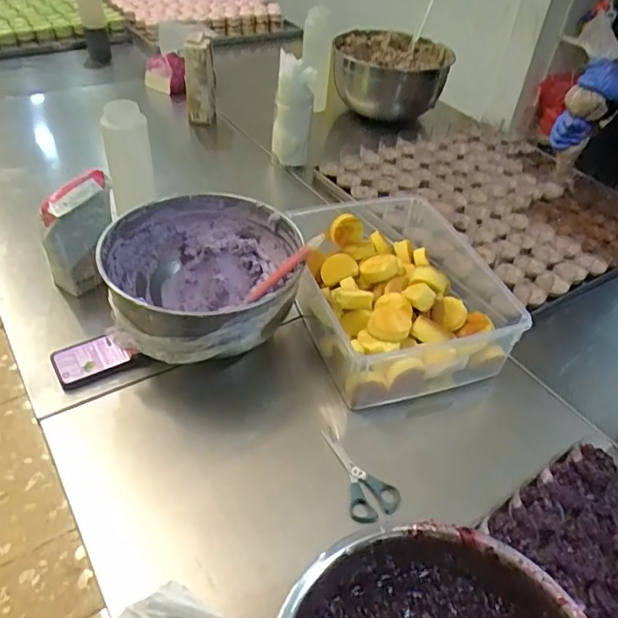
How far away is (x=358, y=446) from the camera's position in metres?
0.806

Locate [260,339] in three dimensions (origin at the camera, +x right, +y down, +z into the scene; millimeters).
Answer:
(-70, 45, 795)

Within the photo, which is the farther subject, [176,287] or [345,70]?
[345,70]

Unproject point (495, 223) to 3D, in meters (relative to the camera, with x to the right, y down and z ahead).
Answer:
(0.380, -0.175, 1.120)

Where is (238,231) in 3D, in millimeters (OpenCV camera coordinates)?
(-120, -132, 940)

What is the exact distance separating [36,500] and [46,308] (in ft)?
2.467

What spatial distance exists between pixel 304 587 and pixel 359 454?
1.188 feet

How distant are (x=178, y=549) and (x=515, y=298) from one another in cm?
66.2

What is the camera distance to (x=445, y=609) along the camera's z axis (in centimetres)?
49.3

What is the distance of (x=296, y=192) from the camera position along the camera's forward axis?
1343mm

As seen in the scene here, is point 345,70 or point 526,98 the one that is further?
point 526,98

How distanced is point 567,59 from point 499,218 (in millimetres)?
1719

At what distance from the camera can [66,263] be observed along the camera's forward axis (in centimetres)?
90.2

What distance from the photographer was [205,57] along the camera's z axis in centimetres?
132.9

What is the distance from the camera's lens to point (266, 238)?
923mm

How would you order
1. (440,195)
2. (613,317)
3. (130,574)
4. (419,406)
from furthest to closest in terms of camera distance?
(440,195) > (613,317) > (419,406) > (130,574)

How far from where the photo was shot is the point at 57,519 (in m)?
1.403

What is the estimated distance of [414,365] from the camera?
30.35 inches

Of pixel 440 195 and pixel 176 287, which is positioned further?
pixel 440 195

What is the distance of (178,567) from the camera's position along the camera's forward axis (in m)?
0.622

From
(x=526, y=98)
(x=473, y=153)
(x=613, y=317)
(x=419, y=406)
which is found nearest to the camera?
(x=419, y=406)

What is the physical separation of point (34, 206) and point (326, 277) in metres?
0.595

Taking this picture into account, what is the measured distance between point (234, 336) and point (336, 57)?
40.12 inches
